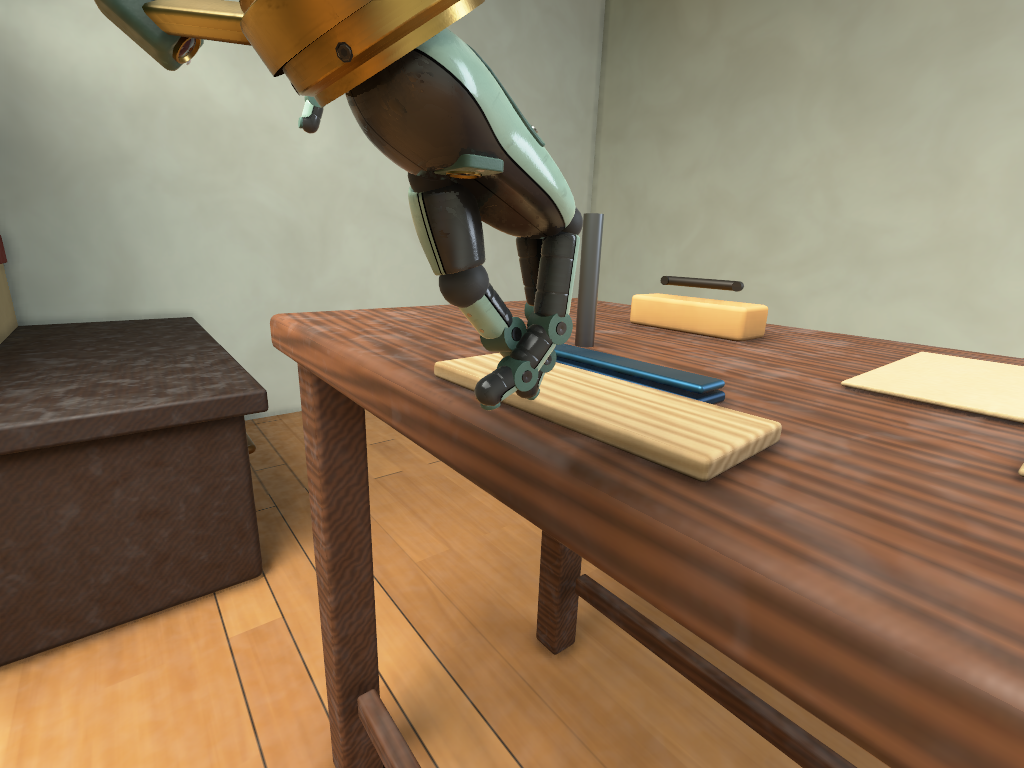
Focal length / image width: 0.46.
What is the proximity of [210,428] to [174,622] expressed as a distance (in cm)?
47.6

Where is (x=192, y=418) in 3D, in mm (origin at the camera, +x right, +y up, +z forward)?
(-732, -79, 1119)

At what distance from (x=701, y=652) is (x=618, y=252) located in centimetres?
286.0

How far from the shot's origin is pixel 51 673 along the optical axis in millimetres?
1031

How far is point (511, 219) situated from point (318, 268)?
262.5 cm

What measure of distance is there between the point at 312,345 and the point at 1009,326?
271.4 centimetres

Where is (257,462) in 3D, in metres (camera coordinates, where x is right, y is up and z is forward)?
(-1.059, -0.327, 2.034)

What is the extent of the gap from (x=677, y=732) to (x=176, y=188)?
2606mm

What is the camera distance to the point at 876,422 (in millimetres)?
300

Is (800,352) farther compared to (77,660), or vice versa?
(77,660)

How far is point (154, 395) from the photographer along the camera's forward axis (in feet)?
3.71

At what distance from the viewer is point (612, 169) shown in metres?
3.44

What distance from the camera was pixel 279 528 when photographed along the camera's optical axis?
1575 mm

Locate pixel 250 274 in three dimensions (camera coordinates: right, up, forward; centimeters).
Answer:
(-126.3, 52.9, 236.0)

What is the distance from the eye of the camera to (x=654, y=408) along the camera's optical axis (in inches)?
10.79

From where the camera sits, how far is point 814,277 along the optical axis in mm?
2546

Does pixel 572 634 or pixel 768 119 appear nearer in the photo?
pixel 572 634

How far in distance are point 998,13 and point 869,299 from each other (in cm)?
114.9

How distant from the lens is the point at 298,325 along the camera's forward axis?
58.0 cm

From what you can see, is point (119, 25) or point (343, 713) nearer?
point (119, 25)

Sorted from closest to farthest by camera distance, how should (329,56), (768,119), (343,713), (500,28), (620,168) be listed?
1. (329,56)
2. (343,713)
3. (768,119)
4. (500,28)
5. (620,168)

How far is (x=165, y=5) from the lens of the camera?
0.483 ft

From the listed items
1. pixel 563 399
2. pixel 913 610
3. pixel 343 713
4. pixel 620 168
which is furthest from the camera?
pixel 620 168
